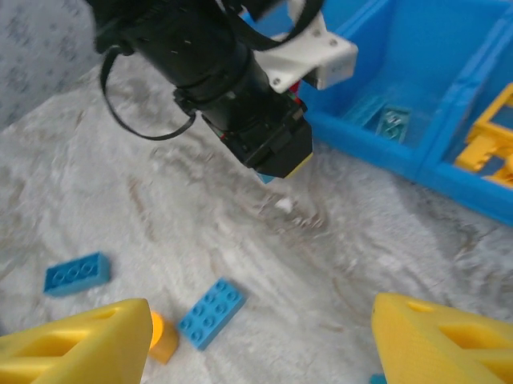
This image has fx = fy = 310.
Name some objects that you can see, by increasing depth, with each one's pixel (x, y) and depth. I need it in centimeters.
1. yellow toy brick: [165, 338]; 27.7 cm
2. blue toy brick: [223, 300]; 30.7 cm
3. blue plastic bin: [438, 172]; 31.4 cm
4. blue toy brick: [86, 273]; 34.5 cm
5. yellow toy brick: [486, 138]; 35.4 cm
6. blue toy brick: [368, 106]; 42.4 cm
7. blue plastic bin: [414, 55]; 46.1 cm

